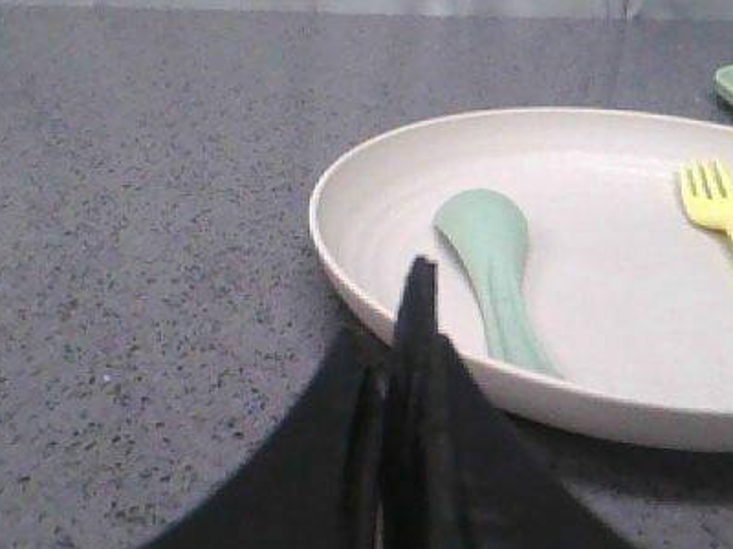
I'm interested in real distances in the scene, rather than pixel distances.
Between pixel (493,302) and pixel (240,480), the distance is 225mm.
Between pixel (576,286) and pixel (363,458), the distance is 240mm.
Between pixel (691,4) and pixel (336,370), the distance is 720mm.
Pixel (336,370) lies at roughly 109mm from the camera.
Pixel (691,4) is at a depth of 731mm.
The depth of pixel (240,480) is 83mm.
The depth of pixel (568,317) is 306mm.
